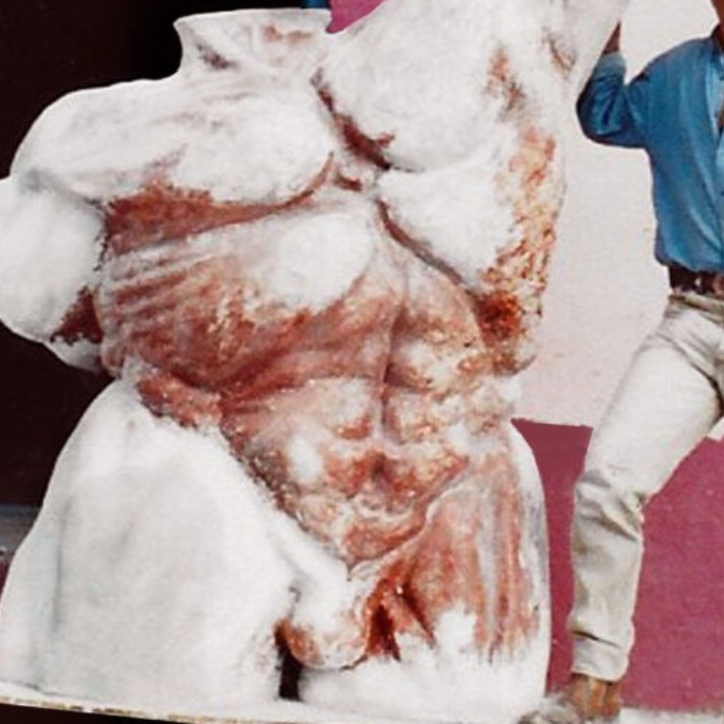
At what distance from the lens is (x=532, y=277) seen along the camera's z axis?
7857 mm

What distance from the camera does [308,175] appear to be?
25.2ft

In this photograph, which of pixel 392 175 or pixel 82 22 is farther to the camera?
pixel 82 22

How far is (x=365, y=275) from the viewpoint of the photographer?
25.2 ft

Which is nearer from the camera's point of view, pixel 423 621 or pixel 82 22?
pixel 423 621

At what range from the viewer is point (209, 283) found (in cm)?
765

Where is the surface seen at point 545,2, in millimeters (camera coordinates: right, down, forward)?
(332, -652, 7877)

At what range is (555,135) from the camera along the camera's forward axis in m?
7.88

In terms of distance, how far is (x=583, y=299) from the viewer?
8.83 meters

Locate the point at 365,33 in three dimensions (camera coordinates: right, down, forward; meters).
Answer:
(0.01, -0.60, 7.89)

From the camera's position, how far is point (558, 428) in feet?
28.7

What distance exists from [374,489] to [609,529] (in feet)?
1.41

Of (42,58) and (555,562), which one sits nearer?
(555,562)

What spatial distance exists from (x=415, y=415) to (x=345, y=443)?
148mm

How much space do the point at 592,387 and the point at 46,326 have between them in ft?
4.38

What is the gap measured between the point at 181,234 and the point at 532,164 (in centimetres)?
65

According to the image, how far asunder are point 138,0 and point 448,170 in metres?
3.82

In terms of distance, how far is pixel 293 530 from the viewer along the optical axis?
307 inches

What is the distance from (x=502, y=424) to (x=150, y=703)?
92 centimetres

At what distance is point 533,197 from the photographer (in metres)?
7.81

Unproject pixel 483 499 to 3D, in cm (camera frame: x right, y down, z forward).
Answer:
(22, 25, 795)
